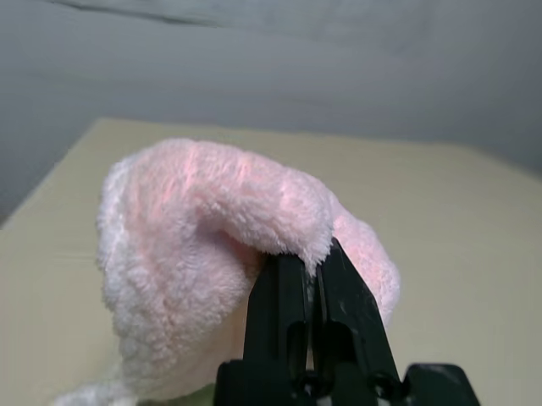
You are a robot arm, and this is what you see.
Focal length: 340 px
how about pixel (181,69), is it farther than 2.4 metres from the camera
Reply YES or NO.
NO
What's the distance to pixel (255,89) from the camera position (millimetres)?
1106 millimetres
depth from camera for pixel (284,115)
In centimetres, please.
116 centimetres
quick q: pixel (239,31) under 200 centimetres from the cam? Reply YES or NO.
YES
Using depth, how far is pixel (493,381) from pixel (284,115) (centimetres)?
100 centimetres
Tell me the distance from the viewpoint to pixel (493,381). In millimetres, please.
298 millimetres
